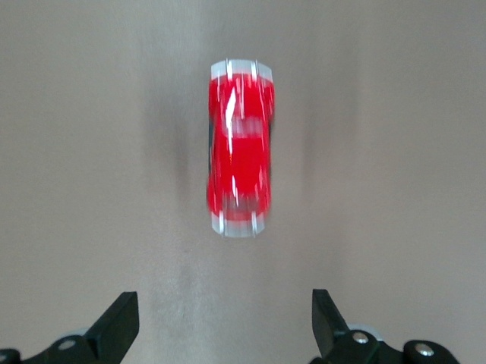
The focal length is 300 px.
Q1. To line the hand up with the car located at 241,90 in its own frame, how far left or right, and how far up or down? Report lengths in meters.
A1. right 0.008 and up 0.118

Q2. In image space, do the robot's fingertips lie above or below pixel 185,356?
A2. above

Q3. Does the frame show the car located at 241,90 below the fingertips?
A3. no

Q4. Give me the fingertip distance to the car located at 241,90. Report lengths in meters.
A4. 0.120

